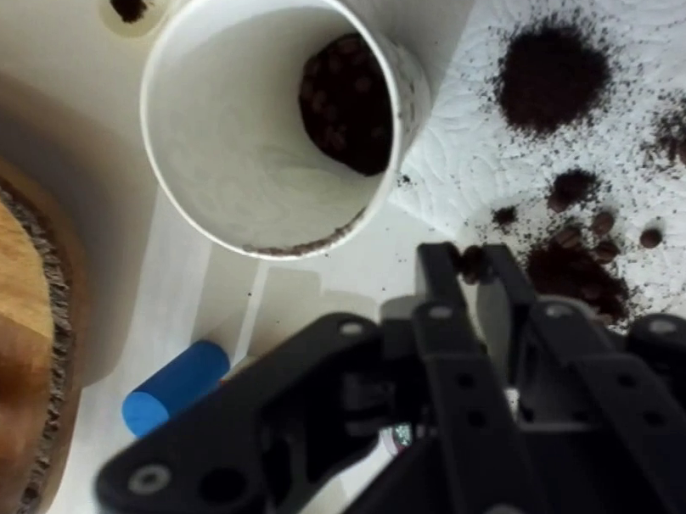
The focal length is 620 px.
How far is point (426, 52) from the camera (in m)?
0.281
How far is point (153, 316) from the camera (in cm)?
37.4
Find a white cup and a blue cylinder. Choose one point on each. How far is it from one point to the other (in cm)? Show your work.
White cup: at (270, 198), depth ≈ 24.2 cm
Blue cylinder: at (191, 376), depth ≈ 33.5 cm
Difference in the image plane ≈ 10.6 cm
Depth difference = 33.5 − 24.2 = 9.3 cm
Distance = √(difference in the image plane² + depth difference²) = √(10.6² + 9.3²) = 14.1 cm
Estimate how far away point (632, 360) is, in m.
0.104
